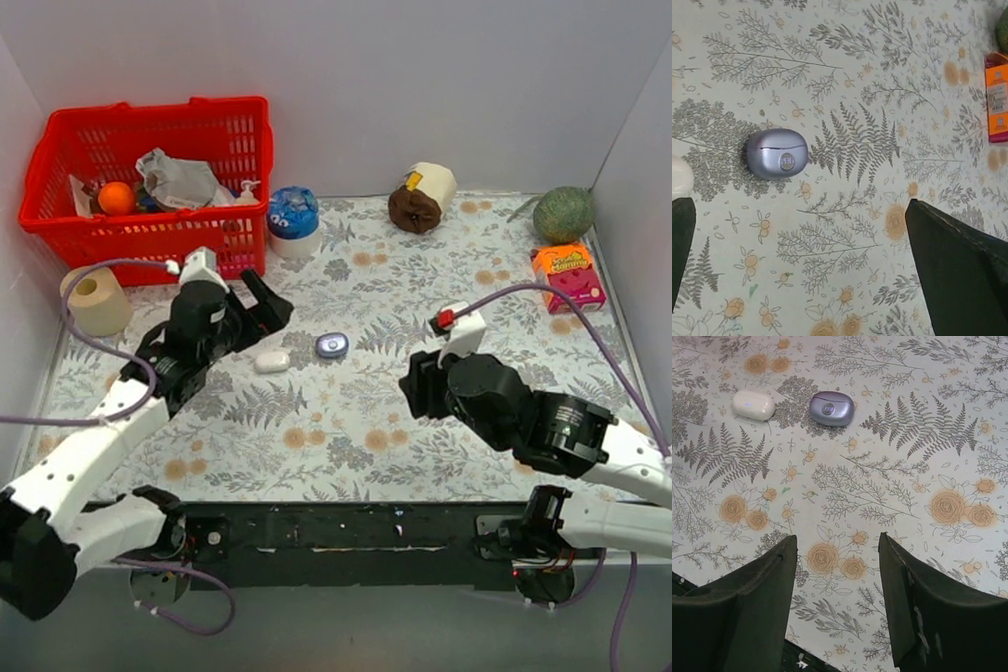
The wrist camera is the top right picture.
[request] How far must you still advance to be level with the silver-blue disc at column 777, row 153?
Options: 24.7 cm | 14.1 cm
[reply] 14.1 cm
[request] How far should the hand move laterally to line up with the silver-blue disc at column 777, row 153?
Options: right: 2.4 cm | left: 2.4 cm
[reply] left: 2.4 cm
